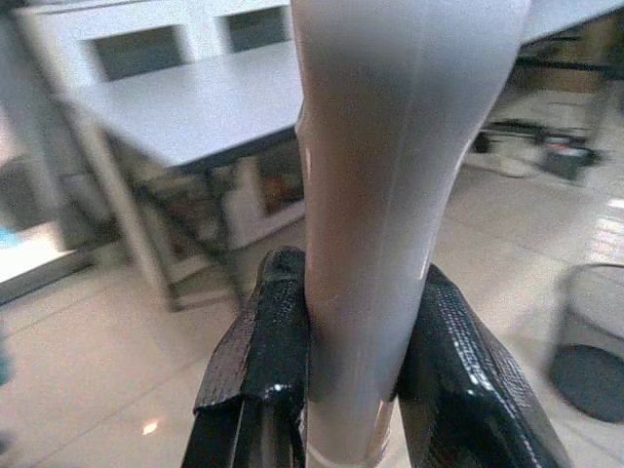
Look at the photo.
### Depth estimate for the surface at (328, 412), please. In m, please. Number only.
0.08

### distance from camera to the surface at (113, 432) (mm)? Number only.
850

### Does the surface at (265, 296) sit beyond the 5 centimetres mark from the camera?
yep

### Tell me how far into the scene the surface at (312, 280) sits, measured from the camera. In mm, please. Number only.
67

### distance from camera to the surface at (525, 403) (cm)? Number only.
6

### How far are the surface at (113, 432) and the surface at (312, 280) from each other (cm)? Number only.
99

